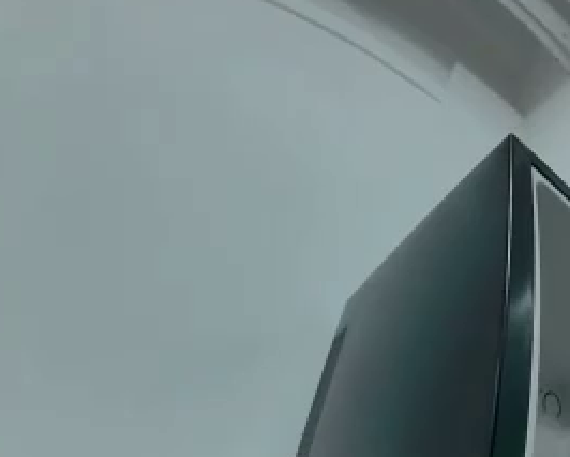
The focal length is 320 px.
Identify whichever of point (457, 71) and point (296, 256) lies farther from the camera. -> Point (457, 71) is deeper.
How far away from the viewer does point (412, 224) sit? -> 68.8 cm, roughly.
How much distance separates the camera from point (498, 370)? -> I'd say 10.4 cm.
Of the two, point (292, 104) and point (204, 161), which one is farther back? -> Point (292, 104) is more distant.
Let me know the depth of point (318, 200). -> Somewhere near 65.7 cm.
